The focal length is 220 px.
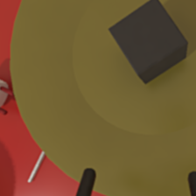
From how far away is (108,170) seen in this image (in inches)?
7.54

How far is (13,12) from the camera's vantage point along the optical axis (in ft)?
0.843

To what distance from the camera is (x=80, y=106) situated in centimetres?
21.4

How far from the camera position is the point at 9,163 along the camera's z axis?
0.790ft

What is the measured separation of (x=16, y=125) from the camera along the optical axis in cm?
24.3

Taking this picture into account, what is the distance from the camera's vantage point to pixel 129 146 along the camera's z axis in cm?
19.3
